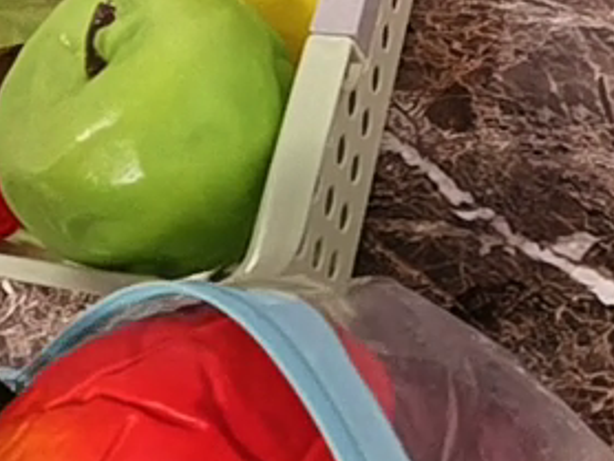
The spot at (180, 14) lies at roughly six inches from the camera.
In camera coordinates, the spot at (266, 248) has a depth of six inches.
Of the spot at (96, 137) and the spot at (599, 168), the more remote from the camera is the spot at (599, 168).
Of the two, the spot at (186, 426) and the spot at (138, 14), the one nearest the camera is the spot at (186, 426).
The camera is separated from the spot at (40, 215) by six inches.
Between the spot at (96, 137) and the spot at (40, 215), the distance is one inch.
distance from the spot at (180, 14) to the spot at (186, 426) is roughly four inches
